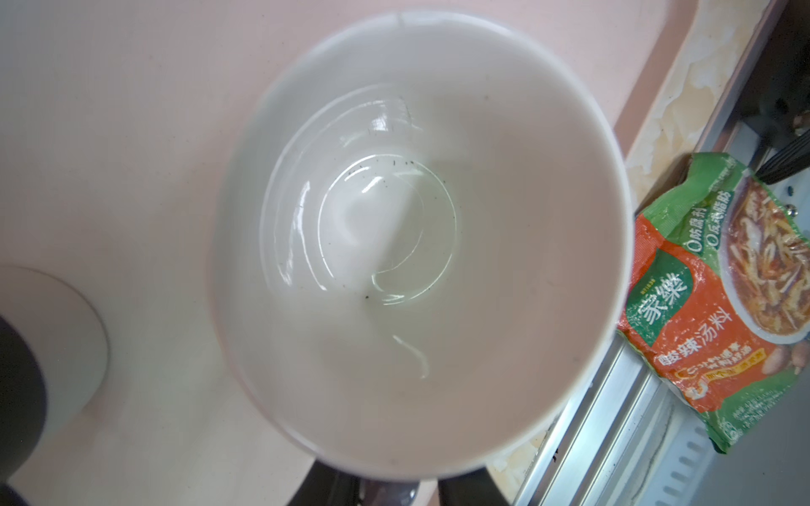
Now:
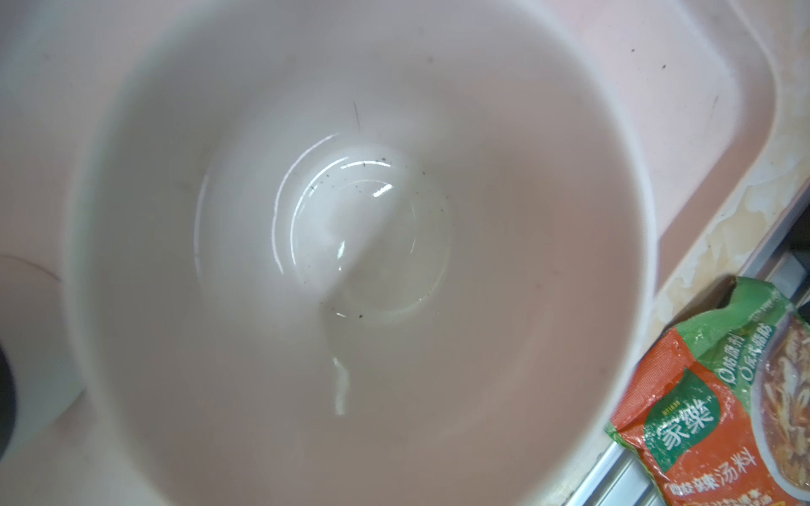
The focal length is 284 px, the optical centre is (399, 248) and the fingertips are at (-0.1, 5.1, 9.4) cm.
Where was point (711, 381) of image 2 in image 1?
[681, 254]
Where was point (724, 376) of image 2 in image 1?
[692, 247]
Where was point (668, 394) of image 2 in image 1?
[643, 275]
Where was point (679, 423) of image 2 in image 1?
[657, 298]
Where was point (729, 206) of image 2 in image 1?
[673, 87]
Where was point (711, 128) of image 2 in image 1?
[643, 13]
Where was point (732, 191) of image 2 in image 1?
[670, 68]
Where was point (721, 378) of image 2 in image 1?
[689, 249]
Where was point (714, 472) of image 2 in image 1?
[695, 335]
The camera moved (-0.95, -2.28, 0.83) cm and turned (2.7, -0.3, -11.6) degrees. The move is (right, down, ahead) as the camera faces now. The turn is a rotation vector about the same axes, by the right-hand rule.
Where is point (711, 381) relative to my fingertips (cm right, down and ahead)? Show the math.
Same point in image 1: (681, 254)
Lens distortion: small, but non-square pixels can throw off triangulation
Estimated depth ≈ 14.9 cm
Right of the camera ≈ 16.5 cm
Down from the camera ≈ 6.6 cm
From the fingertips = (right, down, depth) − fingertips = (16.5, 6.6, 14.9) − (-0.1, 5.1, 9.4) = (16.6, 1.5, 5.5) cm
Is that point where the fingertips would close? no
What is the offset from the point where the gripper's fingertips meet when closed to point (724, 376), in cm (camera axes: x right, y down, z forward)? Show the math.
Same point in image 1: (692, 247)
Lens distortion: small, but non-square pixels can throw off triangulation
Estimated depth ≈ 14.8 cm
Right of the camera ≈ 17.1 cm
Down from the camera ≈ 6.3 cm
From the fingertips = (right, down, depth) − fingertips = (17.1, 6.3, 14.8) − (-0.1, 5.1, 9.4) = (17.2, 1.2, 5.4) cm
Is that point where the fingertips would close? no
